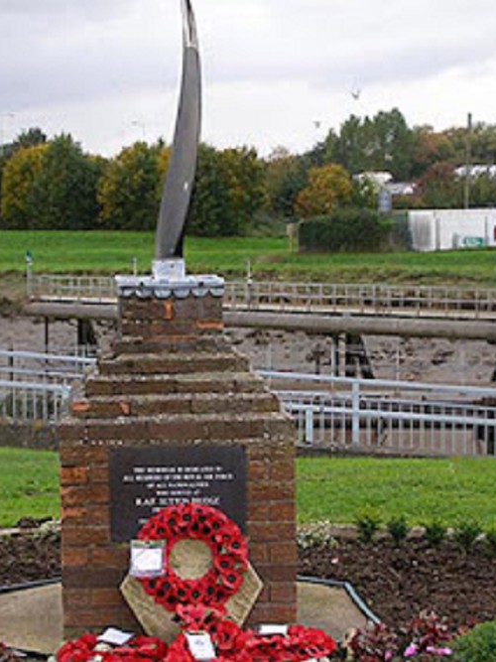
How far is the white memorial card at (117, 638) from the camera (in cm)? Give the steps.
Opposite edges: (101, 633), (129, 641)
True size: about 16.5 cm
Apparent size = sqrt((129 - 101)^2 + (641 - 633)^2) = 29 px
Focal length: about 1350 px
Distance = focal length * true size / apparent size = 1350 * 16.5 / 29 = 768.1 cm
